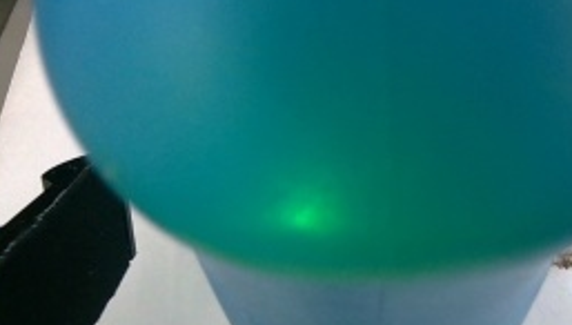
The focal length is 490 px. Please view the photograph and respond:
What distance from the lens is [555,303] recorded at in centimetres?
16.9

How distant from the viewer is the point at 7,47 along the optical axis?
144.9 cm

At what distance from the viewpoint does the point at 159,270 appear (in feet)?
0.645

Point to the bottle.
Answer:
(390, 70)

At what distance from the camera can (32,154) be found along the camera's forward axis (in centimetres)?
24.0

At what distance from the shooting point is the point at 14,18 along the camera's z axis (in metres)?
1.532

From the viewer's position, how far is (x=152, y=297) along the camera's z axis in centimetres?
19.1

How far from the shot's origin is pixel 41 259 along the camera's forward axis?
0.071 m

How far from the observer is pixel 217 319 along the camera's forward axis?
18.2cm
